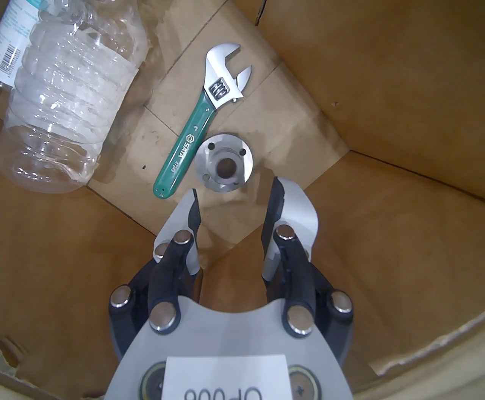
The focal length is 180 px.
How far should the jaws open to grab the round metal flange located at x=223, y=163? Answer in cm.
Around 5.6 centimetres
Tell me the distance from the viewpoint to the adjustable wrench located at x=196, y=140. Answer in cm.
Around 16.0 centimetres
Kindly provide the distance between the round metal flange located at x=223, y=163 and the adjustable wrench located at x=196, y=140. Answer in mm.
Around 31 millimetres
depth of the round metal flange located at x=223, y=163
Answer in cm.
Around 16.6 centimetres
